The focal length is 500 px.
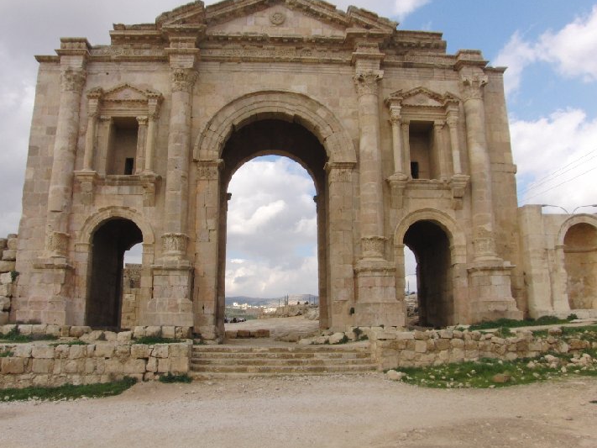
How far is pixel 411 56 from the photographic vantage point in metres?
18.7

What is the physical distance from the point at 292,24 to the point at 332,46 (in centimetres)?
168

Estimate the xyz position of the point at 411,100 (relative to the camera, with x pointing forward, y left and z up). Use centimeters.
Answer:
(1820, -411, 448)

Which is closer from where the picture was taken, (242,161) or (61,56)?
(61,56)

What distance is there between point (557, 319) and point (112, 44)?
17.9 m

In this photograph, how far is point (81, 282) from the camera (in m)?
16.1

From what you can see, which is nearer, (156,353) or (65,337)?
(156,353)

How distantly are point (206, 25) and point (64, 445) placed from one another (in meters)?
14.9

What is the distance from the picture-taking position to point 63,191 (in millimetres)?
16373

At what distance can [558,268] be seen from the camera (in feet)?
55.9

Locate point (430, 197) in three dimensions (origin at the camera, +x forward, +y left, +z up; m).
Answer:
(17.59, -4.61, 0.91)

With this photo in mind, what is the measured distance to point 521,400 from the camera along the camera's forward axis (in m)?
9.14

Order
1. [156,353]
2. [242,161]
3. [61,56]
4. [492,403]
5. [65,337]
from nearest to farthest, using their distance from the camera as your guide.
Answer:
1. [492,403]
2. [156,353]
3. [65,337]
4. [61,56]
5. [242,161]

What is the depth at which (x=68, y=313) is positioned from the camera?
15.7 m

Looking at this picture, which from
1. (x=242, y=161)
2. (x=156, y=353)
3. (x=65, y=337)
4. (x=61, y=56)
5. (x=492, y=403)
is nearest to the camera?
(x=492, y=403)

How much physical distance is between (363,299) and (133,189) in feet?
28.1

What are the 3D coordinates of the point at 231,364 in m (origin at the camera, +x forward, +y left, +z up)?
(12.57, 1.69, -3.52)

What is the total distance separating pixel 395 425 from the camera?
754 cm

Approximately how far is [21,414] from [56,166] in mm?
9802

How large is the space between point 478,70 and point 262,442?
52.4ft

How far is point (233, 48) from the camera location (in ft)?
59.2

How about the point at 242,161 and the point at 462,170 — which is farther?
the point at 242,161

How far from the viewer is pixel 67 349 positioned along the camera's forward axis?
11.5m
